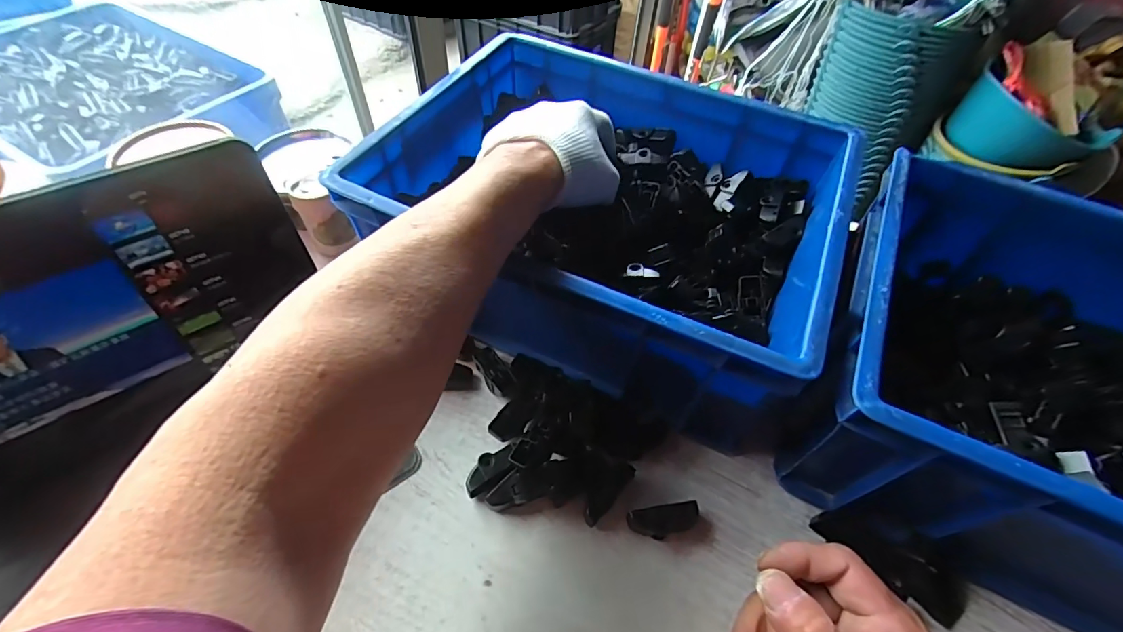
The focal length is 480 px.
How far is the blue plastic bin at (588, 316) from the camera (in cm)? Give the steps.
Opposite edges: (322, 173), (830, 323)
Actual size ~ 44.9 cm
Size in the image = sqrt((830 - 322)**2 + (323 - 173)**2) = 530 px
Depth = focal length * actual size / size in the image = 480 * 44.9 / 530 = 40.7 cm
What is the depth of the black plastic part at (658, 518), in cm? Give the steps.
Opposite edges: (629, 528), (699, 515)
Actual size ~ 4.8 cm
Size in the image = sqrt((699 - 629)**2 + (528 - 515)**2) = 71 px
Depth = focal length * actual size / size in the image = 480 * 4.8 / 71 = 32.5 cm
